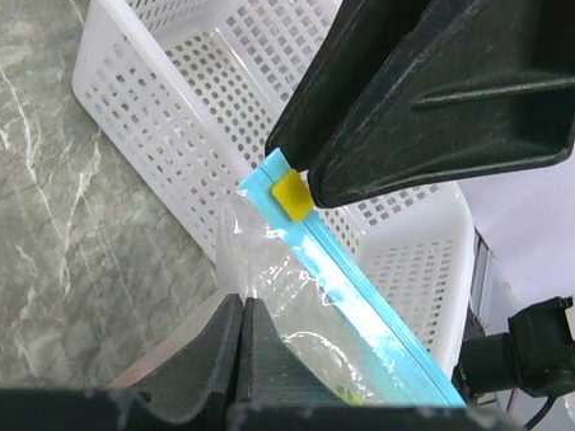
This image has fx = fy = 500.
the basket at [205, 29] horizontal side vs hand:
Left
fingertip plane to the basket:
352 mm
